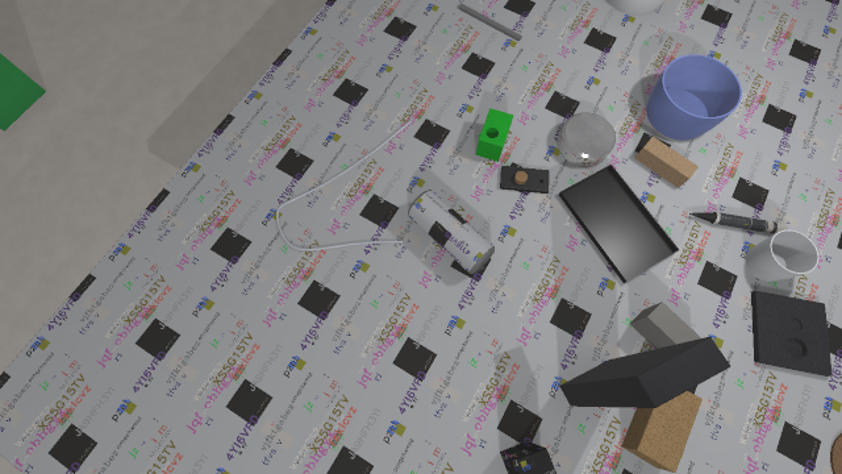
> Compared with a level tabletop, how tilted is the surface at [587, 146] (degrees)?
1°
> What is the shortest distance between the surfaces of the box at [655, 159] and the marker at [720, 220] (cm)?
4.7cm
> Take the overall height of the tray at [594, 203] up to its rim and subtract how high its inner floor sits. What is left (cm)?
1.0cm
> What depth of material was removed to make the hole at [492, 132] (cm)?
1.8cm
